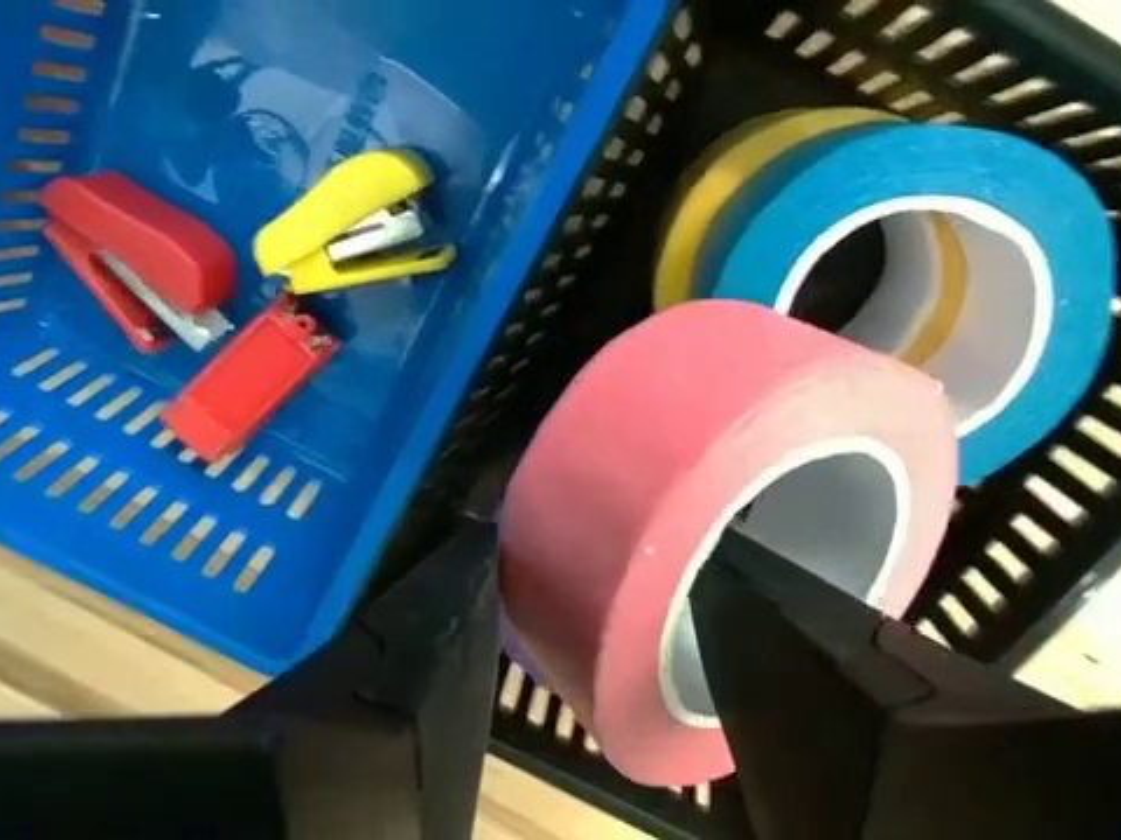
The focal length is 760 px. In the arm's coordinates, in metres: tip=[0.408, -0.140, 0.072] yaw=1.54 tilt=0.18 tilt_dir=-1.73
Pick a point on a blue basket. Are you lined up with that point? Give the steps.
Blue basket: at (75, 467)
Where the gripper would land: (608, 546)
Error right in the picture: about -0.117 m
Error up in the picture: about -0.010 m (measured in the arm's xy plane; from this camera angle, the point appears above the landing spot)
Picture right, in the arm's axes = (cos(yaw), sin(yaw)) = (cos(1.54), sin(1.54)) = (0.031, 1.000)
Picture up, in the arm's axes = (-sin(yaw), cos(yaw)) = (-1.000, 0.031)
Move = error right * picture right + error up * picture up = -0.117 * (0.031, 1.000) + (-0.010) * (-1.000, 0.031) = (0.006, -0.117) m
New position = tip + move = (0.408, -0.140) + (0.006, -0.117) = (0.414, -0.257) m
Length of the move = sqrt(0.006^2 + (-0.117)^2) = 0.117 m
Lined up (within 0.02 m)? 0.117 >= 0.02, so no
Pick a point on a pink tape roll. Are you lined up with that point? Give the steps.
Pink tape roll: at (708, 505)
Where the gripper would land: (608, 546)
Error right in the picture: about 0.012 m
Error up in the picture: about 0.017 m
Picture right, in the arm's axes = (cos(yaw), sin(yaw)) = (cos(1.54), sin(1.54)) = (0.031, 1.000)
Picture up, in the arm's axes = (-sin(yaw), cos(yaw)) = (-1.000, 0.031)
Move = error right * picture right + error up * picture up = 0.012 * (0.031, 1.000) + 0.017 * (-1.000, 0.031) = (-0.017, 0.013) m
New position = tip + move = (0.408, -0.140) + (-0.017, 0.013) = (0.391, -0.127) m
Length of the move = sqrt((-0.017)^2 + 0.013^2) = 0.021 m
Lined up (within 0.02 m)? 0.021 >= 0.02, so no
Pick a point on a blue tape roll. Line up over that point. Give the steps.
Blue tape roll: at (986, 234)
Where the gripper would land: (608, 546)
Error right in the picture: about 0.053 m
Error up in the picture: about 0.043 m
Picture right, in the arm's axes = (cos(yaw), sin(yaw)) = (cos(1.54), sin(1.54)) = (0.031, 1.000)
Picture up, in the arm's axes = (-sin(yaw), cos(yaw)) = (-1.000, 0.031)
Move = error right * picture right + error up * picture up = 0.053 * (0.031, 1.000) + 0.043 * (-1.000, 0.031) = (-0.041, 0.054) m
New position = tip + move = (0.408, -0.140) + (-0.041, 0.054) = (0.367, -0.086) m
Length of the move = sqrt((-0.041)^2 + 0.054^2) = 0.068 m
Lined up to begin with (within 0.02 m)? 0.068 >= 0.02, so no
